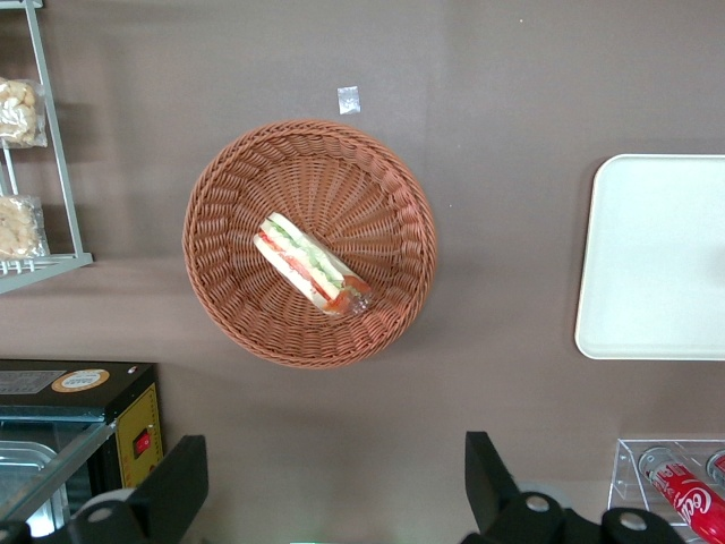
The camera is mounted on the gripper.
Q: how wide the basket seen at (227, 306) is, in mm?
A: I'd estimate 290mm.
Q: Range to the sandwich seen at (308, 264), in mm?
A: 472mm, roughly.
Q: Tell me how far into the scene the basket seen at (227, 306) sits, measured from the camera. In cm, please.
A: Maybe 54.6cm.
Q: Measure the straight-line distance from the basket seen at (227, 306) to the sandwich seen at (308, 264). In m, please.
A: My estimate is 0.142m.
